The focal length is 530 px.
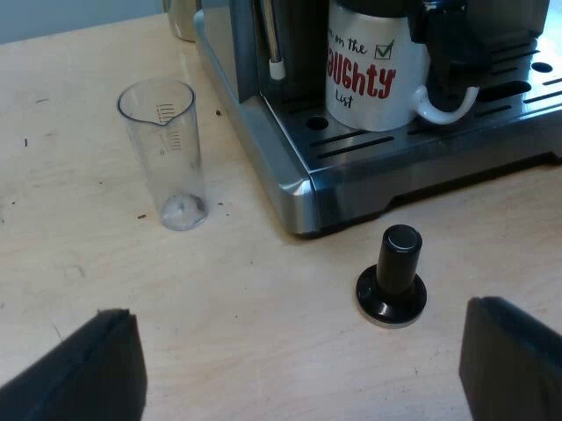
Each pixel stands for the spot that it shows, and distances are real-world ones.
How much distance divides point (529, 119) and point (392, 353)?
0.227 meters

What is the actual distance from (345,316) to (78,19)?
0.557 metres

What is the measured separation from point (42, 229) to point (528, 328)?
16.43 inches

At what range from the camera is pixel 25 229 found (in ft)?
1.434

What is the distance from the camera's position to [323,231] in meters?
0.431

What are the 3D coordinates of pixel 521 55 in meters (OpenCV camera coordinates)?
(0.217, -0.157, 0.501)

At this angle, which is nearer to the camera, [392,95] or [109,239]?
[392,95]

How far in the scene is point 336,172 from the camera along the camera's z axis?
397 mm

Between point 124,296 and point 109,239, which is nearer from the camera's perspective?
point 124,296

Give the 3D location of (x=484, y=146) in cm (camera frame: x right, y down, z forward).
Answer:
(15.6, -6.2, 42.7)

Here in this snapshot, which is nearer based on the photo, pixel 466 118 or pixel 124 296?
pixel 124 296

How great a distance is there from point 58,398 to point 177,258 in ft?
1.105

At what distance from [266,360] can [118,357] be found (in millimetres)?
259

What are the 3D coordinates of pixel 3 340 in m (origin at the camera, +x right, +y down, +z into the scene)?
(-0.195, 0.080, 0.368)

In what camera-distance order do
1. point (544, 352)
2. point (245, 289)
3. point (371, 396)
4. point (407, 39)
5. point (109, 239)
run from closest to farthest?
point (544, 352) < point (371, 396) < point (407, 39) < point (245, 289) < point (109, 239)

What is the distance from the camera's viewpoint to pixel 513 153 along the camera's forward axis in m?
0.443

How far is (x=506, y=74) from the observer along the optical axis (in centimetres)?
47.9

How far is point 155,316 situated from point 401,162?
8.46 inches

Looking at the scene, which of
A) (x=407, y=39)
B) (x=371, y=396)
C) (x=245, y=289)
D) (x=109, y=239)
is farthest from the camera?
(x=109, y=239)

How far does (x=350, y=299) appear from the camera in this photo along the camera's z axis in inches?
15.19

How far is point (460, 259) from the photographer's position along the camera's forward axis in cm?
41.0

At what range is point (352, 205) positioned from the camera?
1.339ft

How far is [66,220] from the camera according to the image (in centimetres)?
44.3
